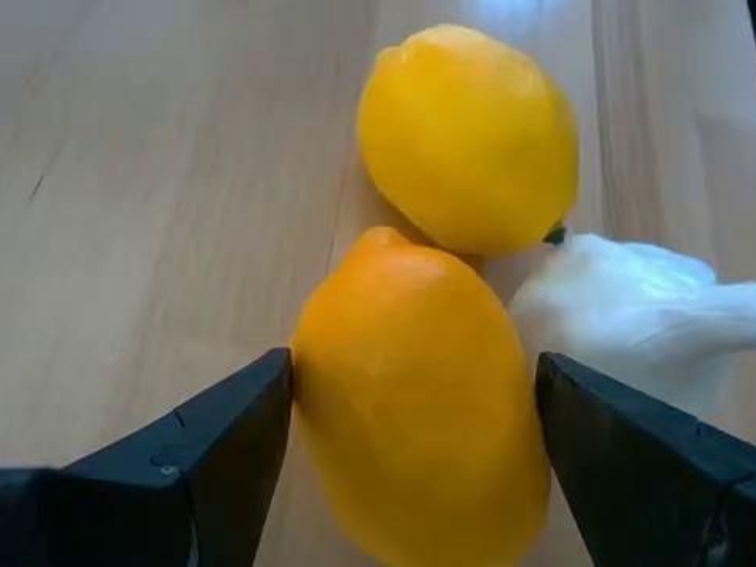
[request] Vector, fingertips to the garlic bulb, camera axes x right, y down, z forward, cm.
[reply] [5.6, -1.3, 0.4]
